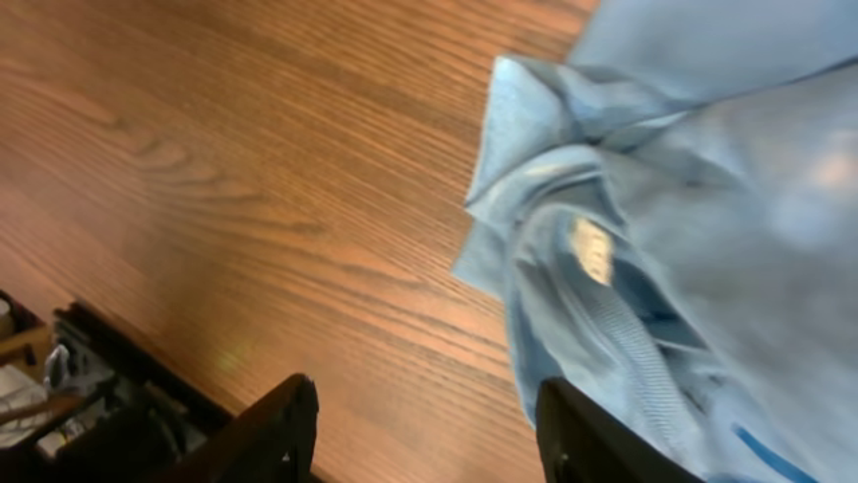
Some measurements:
Prompt: How far left/right, up/down and in/out from the fingertips is the blue cloth located at (675, 140) (mm)?
Response: Right by 85 mm, then up by 41 mm, then forward by 78 mm.

